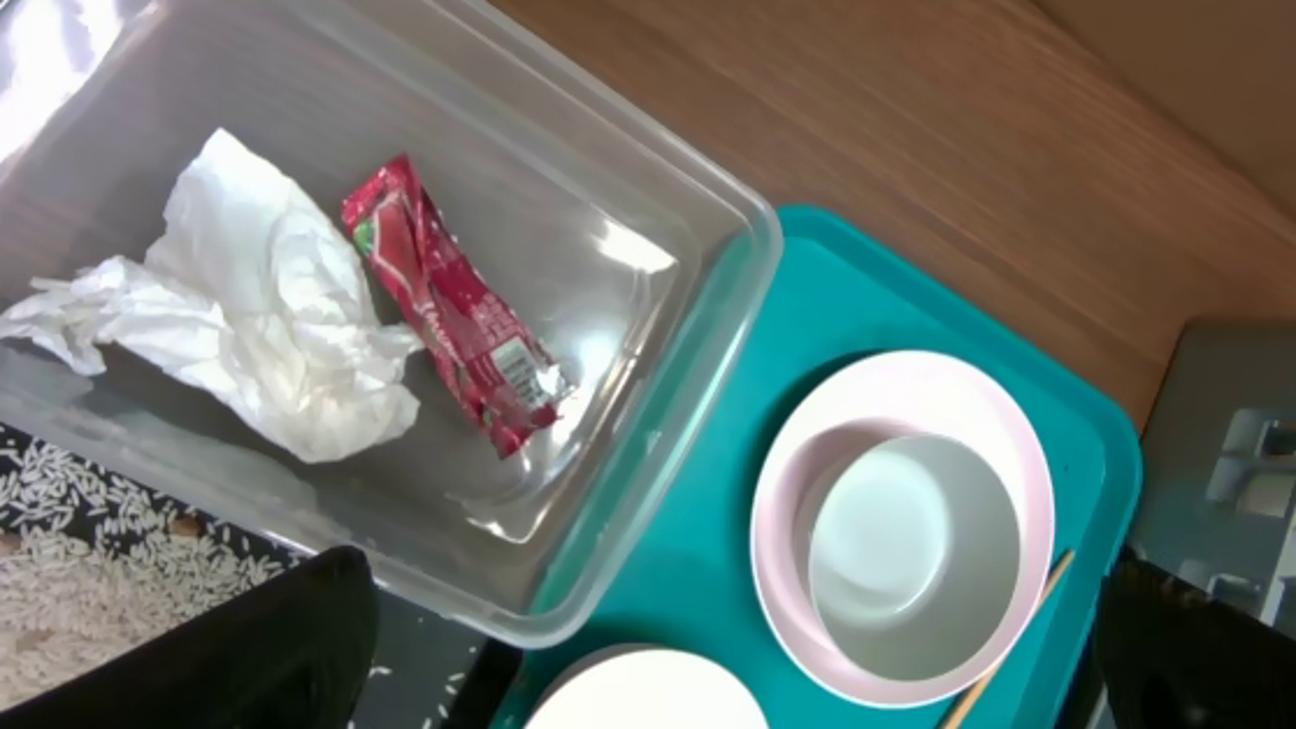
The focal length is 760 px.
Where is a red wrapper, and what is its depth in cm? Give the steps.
Pixel: (498, 370)
Opposite edges: (364, 186), (540, 428)
Apparent size = sqrt((540 - 364)^2 + (428 - 186)^2) = 299 px
True size ≈ 12.9 cm
Depth = focal length * true size / apparent size = 760 * 12.9 / 299 = 32.8 cm
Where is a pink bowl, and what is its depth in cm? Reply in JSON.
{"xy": [906, 393], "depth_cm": 41.7}
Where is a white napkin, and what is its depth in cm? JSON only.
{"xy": [240, 309], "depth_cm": 28.4}
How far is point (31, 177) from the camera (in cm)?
29.6
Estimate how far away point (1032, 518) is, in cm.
43.0
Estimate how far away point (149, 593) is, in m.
0.302
